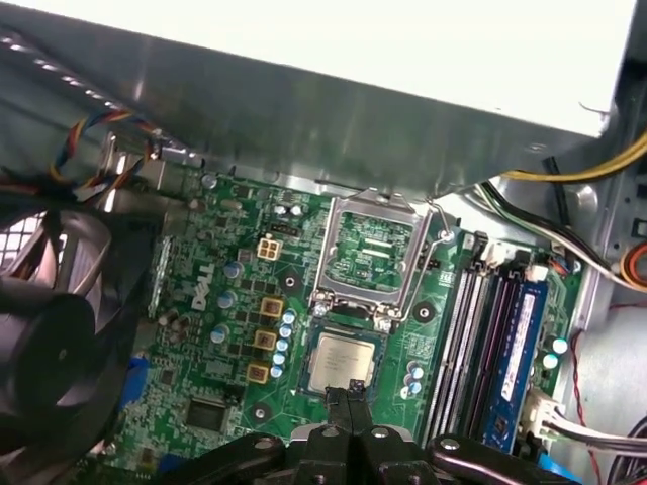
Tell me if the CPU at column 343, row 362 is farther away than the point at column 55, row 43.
yes
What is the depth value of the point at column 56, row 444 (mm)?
143
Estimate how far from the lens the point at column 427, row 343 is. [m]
0.219
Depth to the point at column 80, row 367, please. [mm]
134
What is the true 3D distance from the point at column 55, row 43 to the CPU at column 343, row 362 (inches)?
7.0
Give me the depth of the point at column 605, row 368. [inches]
9.1
